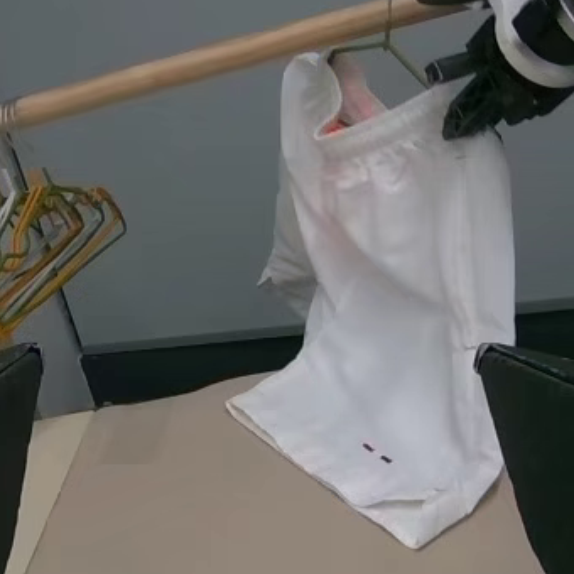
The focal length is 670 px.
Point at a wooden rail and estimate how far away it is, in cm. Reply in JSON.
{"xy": [213, 56], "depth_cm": 60.4}
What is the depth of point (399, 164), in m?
0.56
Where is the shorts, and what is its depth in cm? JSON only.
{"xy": [394, 319], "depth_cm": 59.0}
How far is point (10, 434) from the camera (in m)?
0.09
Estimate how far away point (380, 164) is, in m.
0.57
